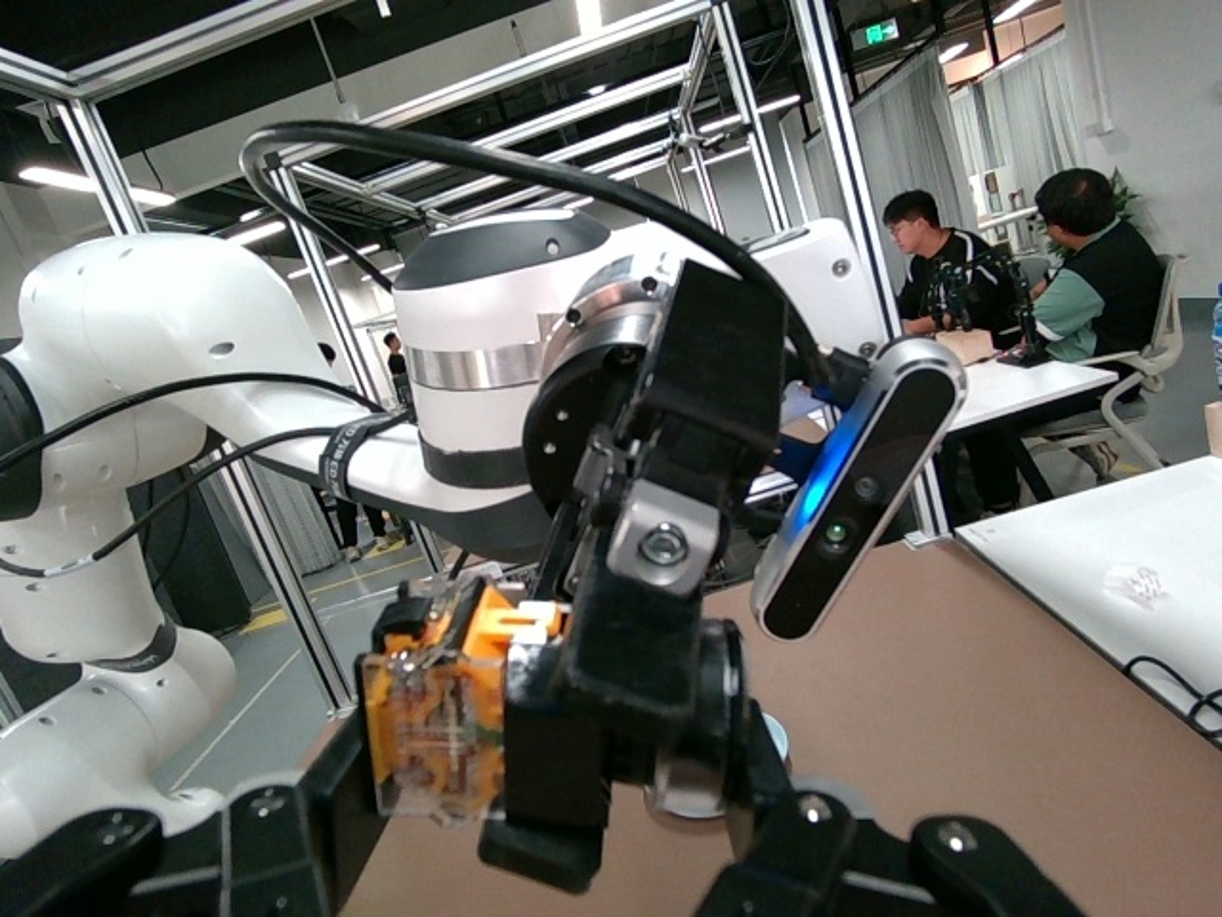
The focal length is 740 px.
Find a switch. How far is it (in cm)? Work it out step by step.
Position in the image: (443, 719)
Endpoints: (401, 812), (484, 578)
Apparent span = sqrt((484 - 401)^2 + (812 - 578)^2) = 248 px
Actual span: about 4.3 cm
Distance from the camera = focal length * actual span / apparent span = 740 * 4.3 / 248 = 12.8 cm
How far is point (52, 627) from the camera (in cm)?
57.0
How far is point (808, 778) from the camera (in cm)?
84.0
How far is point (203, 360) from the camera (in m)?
0.414
